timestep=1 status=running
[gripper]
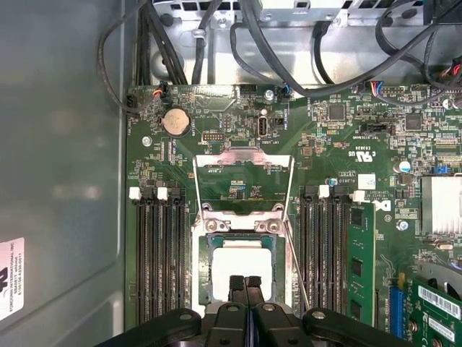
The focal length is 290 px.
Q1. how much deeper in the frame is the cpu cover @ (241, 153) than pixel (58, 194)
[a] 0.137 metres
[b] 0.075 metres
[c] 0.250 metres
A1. [b] 0.075 metres

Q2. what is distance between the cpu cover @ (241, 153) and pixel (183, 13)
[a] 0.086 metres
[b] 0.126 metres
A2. [b] 0.126 metres

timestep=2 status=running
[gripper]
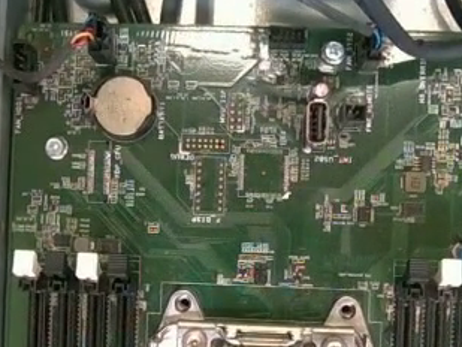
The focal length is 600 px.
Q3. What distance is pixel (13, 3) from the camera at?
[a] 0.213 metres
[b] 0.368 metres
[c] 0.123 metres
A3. [a] 0.213 metres

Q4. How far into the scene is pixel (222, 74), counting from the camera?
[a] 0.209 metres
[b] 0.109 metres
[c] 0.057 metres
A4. [a] 0.209 metres

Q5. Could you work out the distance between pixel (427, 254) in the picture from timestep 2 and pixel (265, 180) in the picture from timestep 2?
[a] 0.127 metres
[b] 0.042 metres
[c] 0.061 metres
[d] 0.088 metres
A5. [c] 0.061 metres

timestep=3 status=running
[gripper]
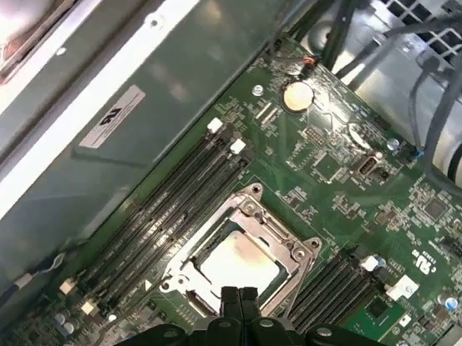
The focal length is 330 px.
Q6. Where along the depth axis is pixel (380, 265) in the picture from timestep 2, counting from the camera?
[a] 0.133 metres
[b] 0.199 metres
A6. [b] 0.199 metres

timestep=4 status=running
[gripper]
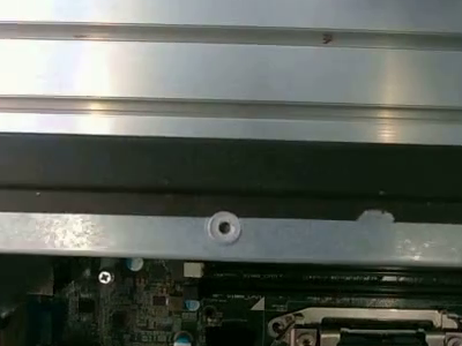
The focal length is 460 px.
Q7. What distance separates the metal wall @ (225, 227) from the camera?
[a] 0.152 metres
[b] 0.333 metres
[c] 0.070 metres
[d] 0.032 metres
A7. [c] 0.070 metres

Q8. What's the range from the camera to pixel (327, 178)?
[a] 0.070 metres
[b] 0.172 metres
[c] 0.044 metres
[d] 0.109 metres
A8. [a] 0.070 metres

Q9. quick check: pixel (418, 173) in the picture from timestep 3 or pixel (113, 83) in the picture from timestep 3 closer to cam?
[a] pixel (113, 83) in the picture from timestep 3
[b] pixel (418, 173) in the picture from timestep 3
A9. [a] pixel (113, 83) in the picture from timestep 3

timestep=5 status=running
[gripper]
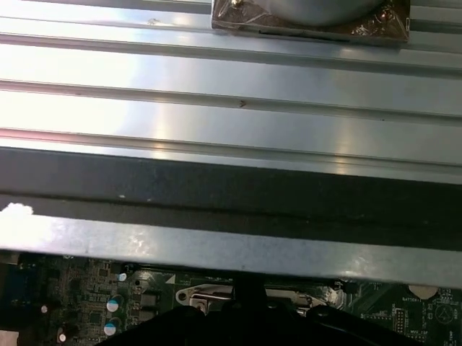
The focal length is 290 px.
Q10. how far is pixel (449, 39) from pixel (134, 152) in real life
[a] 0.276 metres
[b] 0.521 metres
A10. [a] 0.276 metres

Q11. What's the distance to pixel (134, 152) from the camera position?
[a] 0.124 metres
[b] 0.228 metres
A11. [b] 0.228 metres

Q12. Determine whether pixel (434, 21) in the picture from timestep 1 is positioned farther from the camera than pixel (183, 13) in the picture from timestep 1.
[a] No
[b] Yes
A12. [a] No

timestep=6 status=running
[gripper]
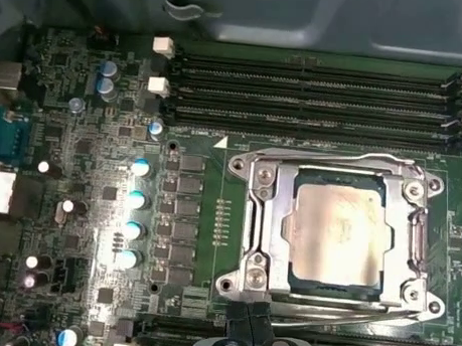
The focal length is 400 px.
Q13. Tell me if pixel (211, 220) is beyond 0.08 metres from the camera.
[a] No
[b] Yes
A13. [b] Yes

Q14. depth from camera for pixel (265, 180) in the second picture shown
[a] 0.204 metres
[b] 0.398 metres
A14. [a] 0.204 metres

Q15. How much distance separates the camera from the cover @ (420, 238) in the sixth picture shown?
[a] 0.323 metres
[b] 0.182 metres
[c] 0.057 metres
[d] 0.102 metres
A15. [b] 0.182 metres

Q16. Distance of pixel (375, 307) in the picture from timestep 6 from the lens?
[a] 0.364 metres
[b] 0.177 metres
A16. [b] 0.177 metres

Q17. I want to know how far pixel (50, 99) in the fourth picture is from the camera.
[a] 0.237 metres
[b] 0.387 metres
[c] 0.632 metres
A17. [a] 0.237 metres

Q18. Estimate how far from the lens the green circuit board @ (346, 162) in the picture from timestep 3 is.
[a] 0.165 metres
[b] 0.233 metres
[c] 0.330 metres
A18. [b] 0.233 metres

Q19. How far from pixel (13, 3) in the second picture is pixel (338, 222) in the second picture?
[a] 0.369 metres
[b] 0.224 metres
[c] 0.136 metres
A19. [c] 0.136 metres

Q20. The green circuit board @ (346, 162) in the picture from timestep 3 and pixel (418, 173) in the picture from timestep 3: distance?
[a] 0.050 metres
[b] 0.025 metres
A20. [a] 0.050 metres

